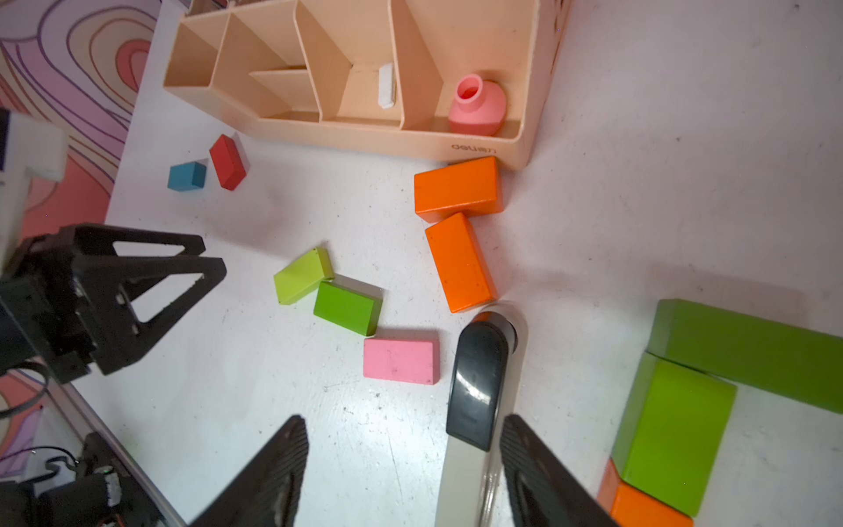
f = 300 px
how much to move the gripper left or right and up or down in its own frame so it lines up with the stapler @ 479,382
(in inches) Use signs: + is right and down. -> [1.5, 1.5]
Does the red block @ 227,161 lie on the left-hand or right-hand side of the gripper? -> left
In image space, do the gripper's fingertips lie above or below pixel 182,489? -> above
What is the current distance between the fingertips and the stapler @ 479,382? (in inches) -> 3.0
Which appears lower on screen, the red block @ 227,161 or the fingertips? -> the fingertips
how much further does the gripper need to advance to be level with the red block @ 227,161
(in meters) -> 0.303
